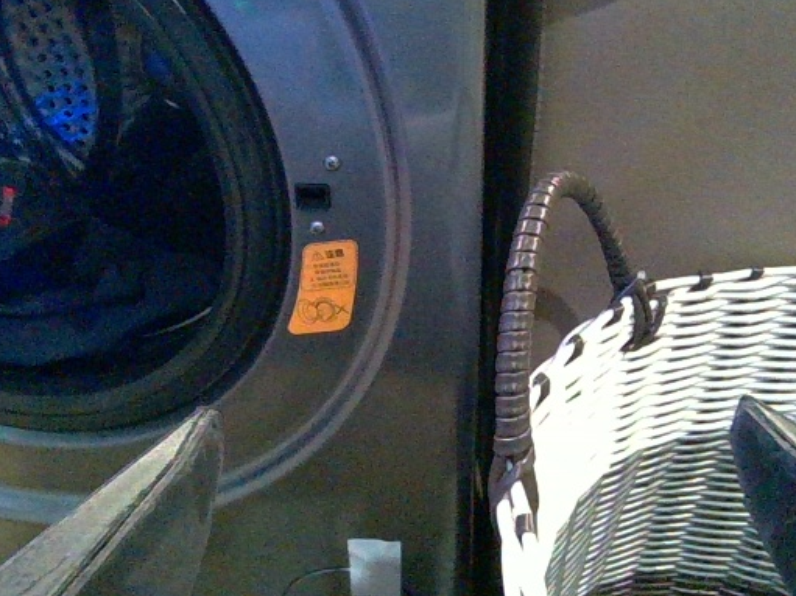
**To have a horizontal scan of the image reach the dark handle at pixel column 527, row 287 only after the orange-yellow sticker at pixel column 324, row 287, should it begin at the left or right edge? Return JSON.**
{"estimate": "left"}

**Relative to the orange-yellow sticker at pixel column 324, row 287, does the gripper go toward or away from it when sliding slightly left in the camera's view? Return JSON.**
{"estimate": "toward"}

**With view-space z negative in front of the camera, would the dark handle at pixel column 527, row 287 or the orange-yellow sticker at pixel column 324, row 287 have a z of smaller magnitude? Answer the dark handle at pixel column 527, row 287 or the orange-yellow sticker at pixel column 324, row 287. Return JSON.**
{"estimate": "the dark handle"}

